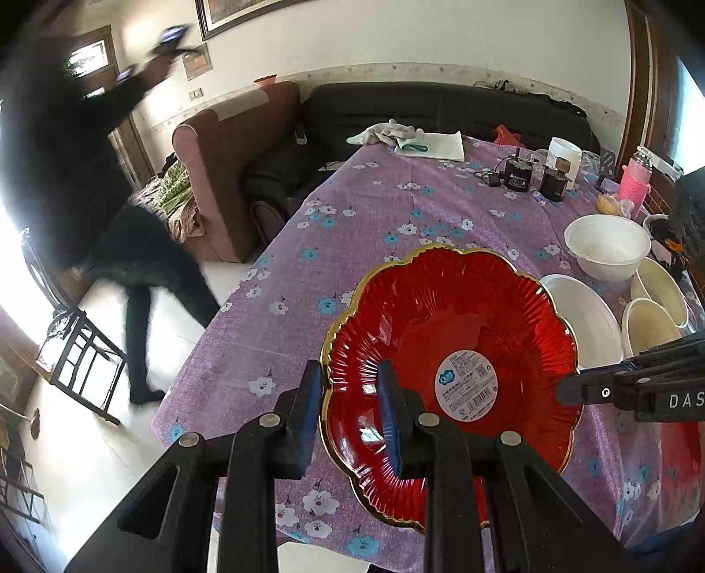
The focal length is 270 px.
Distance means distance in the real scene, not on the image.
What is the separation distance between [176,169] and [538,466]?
2.419 m

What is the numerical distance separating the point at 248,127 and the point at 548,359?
1.552 metres

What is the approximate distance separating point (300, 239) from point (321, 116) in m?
1.462

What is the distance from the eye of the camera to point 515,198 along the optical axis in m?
0.429

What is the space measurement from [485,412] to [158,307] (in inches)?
72.83

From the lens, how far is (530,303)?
15.2 centimetres

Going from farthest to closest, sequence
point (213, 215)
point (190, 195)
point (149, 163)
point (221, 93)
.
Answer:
point (149, 163) > point (221, 93) > point (190, 195) > point (213, 215)

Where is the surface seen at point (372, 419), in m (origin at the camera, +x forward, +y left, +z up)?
(0.122, -0.010, -0.060)

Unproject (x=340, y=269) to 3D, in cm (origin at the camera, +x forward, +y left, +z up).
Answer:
(33.7, 1.4, 3.4)

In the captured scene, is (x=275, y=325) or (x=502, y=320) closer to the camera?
(x=502, y=320)

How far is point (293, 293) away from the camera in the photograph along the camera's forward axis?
316 mm

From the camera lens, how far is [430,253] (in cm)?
15.2

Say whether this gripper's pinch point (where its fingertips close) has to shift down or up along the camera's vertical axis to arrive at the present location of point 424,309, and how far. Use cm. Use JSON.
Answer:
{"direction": "up", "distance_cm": 2.7}

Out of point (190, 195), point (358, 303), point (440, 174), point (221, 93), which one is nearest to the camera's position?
point (358, 303)

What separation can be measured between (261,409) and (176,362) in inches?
50.29

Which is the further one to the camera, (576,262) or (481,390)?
(576,262)

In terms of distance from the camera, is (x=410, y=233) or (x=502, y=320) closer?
(x=502, y=320)

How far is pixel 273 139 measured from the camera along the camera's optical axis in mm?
1370

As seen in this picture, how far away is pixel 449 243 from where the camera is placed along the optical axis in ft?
1.172

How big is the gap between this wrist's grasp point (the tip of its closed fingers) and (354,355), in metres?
0.006

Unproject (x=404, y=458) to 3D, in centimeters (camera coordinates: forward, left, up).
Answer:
(6.7, -1.5, -4.7)

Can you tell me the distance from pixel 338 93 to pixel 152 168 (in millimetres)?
2432

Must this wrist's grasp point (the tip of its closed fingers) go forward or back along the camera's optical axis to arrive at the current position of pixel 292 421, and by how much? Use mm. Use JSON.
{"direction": "back", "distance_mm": 51}

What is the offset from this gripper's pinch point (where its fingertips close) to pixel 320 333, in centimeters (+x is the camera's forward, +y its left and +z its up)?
(14.9, 3.1, -0.4)

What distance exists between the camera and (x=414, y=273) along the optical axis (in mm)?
152

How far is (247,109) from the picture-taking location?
1115mm

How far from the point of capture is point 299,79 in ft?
4.688
